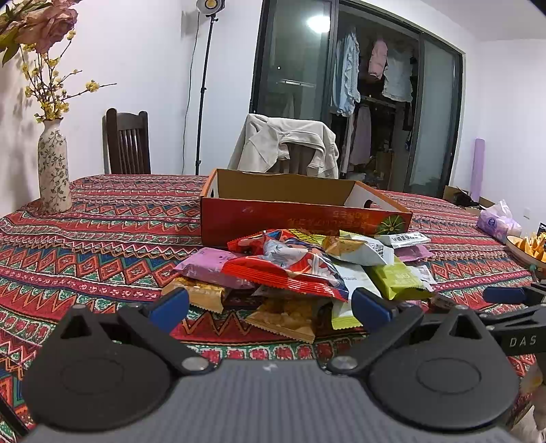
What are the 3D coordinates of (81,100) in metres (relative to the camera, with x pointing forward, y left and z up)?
(0.550, 0.582, 0.391)

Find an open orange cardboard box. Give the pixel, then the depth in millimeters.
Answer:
[300,211], 340 millimeters

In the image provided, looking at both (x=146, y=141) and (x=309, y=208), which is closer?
(x=309, y=208)

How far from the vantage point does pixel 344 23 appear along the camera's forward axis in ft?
6.700

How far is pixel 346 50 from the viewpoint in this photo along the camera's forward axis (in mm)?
2210

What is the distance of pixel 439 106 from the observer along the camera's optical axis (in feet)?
6.935

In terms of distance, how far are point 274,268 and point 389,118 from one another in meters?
4.241

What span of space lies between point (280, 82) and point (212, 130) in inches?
29.30

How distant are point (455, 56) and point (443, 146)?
1.164 metres

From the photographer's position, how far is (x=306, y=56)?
1.869 meters

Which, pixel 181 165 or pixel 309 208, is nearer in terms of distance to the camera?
pixel 309 208

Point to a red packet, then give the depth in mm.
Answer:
(290, 269), 204 mm

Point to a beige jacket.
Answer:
[287, 147]

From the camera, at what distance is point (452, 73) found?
1943 millimetres

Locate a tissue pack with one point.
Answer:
(497,223)

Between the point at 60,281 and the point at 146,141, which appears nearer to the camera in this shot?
the point at 60,281

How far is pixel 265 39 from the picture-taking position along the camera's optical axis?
1.710m

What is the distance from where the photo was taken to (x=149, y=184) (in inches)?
25.02

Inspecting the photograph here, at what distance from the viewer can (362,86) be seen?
9.010 feet

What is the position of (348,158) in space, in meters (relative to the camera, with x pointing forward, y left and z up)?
(3.301, -1.068, 0.939)

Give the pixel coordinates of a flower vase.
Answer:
(53, 170)

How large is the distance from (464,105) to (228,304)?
3222 millimetres
